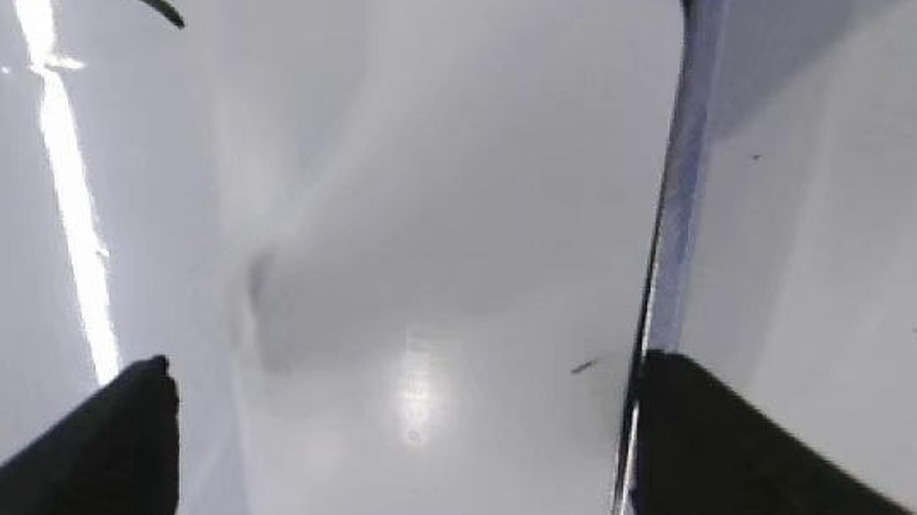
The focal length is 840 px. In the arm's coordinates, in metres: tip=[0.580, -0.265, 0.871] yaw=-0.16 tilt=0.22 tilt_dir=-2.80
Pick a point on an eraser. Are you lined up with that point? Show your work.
Eraser: pixel (439, 248)
Spot straight below the gripper: (411, 372)
Gap right in the image ≈ 0.004 m
Gap up in the image ≈ 0.022 m
Image right, in the arm's axes = (cos(yaw), sin(yaw)) = (cos(-0.16), sin(-0.16)) = (0.987, -0.159)
Image up, in the arm's axes = (-sin(yaw), cos(yaw)) = (0.159, 0.987)
Move = gap right * image right + gap up * image up = 0.004 * (0.987, -0.159) + 0.022 * (0.159, 0.987) = (0.007, 0.021) m
Goal = tip + move = (0.580, -0.265) + (0.007, 0.021) = (0.587, -0.244) m
Distance to move = sqrt(0.007^2 + 0.021^2) = 0.022 m
Lined up (within 0.02 m)? 0.022 >= 0.02, so no
